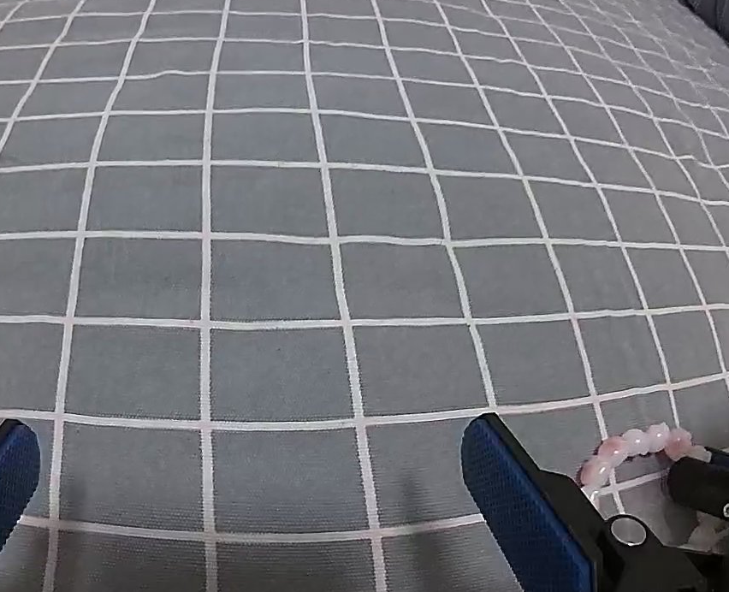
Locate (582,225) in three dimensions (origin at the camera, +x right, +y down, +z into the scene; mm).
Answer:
(110, -33, 245)

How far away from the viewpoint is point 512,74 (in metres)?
0.307

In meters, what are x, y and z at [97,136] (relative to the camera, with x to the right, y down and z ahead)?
(-0.119, -0.074, 0.209)

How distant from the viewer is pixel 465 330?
19.9 cm

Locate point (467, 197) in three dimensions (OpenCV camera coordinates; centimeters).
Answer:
(4.8, -4.4, 23.5)

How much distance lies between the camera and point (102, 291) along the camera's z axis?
0.571 feet

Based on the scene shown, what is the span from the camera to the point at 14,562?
12.0cm

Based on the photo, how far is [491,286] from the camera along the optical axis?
21.3 cm

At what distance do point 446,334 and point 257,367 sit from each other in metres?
0.071

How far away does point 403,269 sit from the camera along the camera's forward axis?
207 mm

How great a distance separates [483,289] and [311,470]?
10.1 cm

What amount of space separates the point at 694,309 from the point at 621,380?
0.253ft

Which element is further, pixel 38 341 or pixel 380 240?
pixel 380 240

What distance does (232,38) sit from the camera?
272mm

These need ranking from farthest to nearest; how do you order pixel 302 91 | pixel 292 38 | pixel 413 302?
pixel 292 38 → pixel 302 91 → pixel 413 302

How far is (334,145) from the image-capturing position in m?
0.233

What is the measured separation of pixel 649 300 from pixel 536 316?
0.242ft

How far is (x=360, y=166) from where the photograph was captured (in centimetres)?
23.0

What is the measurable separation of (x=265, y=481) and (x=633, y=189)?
9.86 inches

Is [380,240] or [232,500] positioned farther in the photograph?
[380,240]

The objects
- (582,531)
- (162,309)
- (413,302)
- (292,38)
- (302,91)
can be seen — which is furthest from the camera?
(292,38)

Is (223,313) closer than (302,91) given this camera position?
Yes
